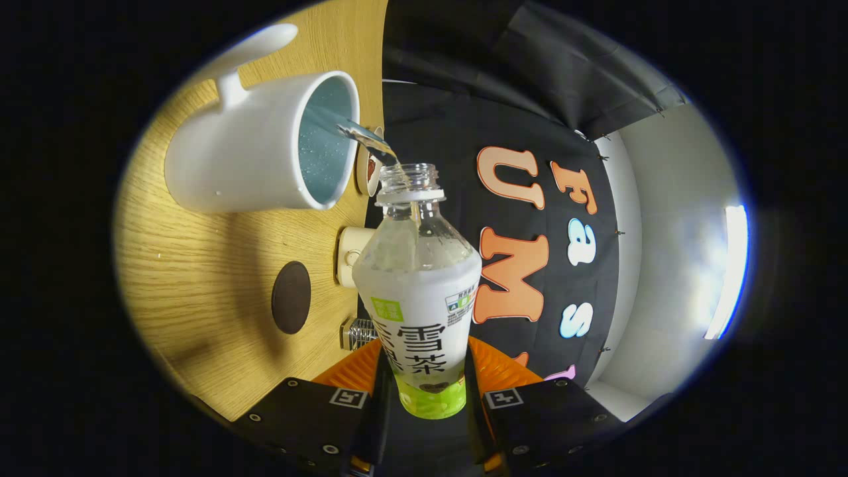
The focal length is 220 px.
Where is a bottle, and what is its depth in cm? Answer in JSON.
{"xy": [419, 264], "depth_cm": 7.6}
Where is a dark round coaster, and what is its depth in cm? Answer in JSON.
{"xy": [283, 299], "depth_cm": 18.2}
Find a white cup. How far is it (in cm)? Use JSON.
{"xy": [281, 153], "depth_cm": 4.0}
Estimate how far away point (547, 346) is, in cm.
69.2
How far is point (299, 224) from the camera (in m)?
0.220
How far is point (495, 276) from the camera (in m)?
0.676
